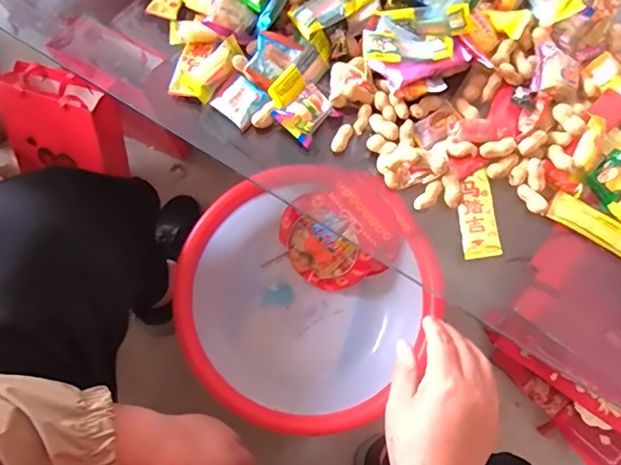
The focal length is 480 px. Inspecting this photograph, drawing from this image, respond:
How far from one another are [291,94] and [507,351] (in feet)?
2.13

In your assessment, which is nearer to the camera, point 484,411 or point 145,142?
point 484,411

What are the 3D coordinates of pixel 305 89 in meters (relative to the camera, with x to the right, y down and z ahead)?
(-0.005, -0.147, 0.494)

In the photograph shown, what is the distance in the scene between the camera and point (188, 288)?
642 mm

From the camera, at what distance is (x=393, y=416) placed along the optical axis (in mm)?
393

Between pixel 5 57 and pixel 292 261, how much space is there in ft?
2.91

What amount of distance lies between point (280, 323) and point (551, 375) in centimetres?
48.3

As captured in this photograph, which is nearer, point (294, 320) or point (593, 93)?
point (593, 93)

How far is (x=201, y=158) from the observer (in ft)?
3.30

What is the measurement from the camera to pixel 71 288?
461 mm

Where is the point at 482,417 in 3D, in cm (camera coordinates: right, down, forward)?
(13.3, 14.3, 37.1)

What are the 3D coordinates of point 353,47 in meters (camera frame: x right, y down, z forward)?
(0.046, -0.198, 0.513)

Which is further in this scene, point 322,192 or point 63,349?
point 322,192

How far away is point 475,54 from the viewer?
49.8 centimetres

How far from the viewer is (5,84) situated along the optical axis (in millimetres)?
793

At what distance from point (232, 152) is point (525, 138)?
55.3 cm

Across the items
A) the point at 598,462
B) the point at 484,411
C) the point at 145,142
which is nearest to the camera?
the point at 484,411

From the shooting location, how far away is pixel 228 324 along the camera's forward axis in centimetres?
76.0

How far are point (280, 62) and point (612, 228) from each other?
37.3 cm

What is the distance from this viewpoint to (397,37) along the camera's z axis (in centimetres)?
49.0

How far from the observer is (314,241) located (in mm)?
750

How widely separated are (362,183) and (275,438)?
0.50 metres

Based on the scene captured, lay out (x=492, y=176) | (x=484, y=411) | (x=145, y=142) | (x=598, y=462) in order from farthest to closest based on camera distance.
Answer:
(x=145, y=142) → (x=598, y=462) → (x=492, y=176) → (x=484, y=411)
